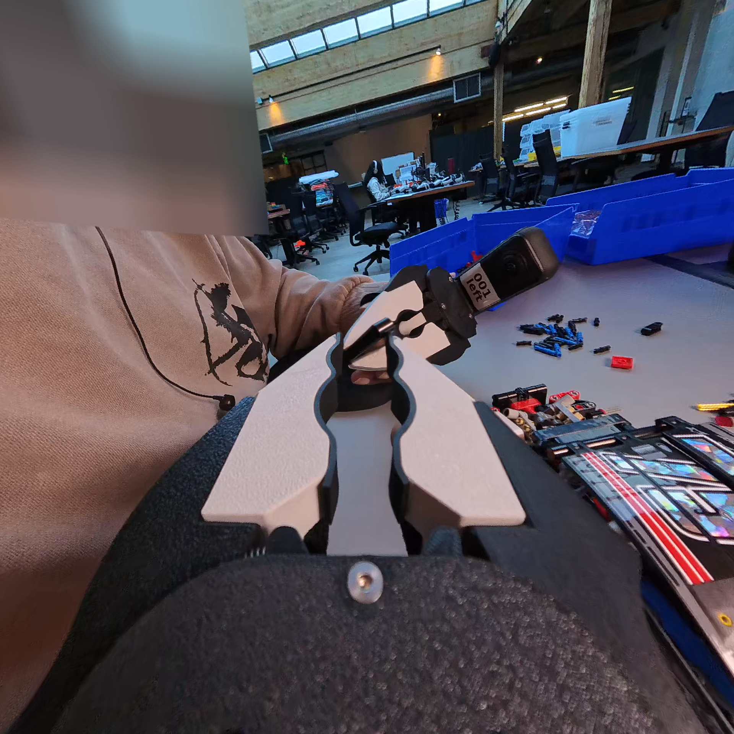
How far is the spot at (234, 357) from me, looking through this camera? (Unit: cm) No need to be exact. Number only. 30
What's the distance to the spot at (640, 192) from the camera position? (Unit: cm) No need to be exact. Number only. 66
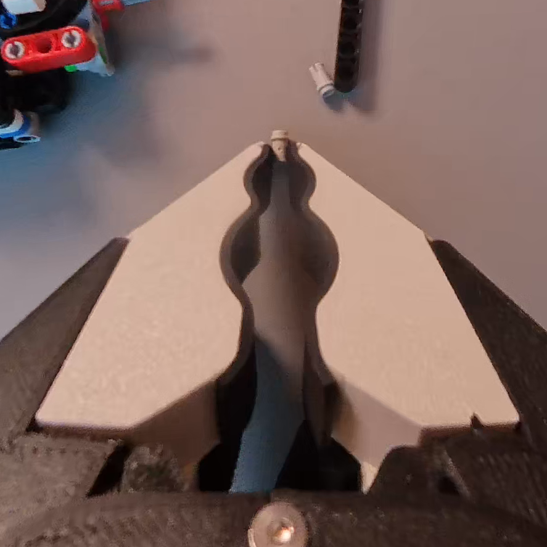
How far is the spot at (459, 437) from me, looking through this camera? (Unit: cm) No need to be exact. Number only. 7
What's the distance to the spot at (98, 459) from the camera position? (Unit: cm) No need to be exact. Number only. 7
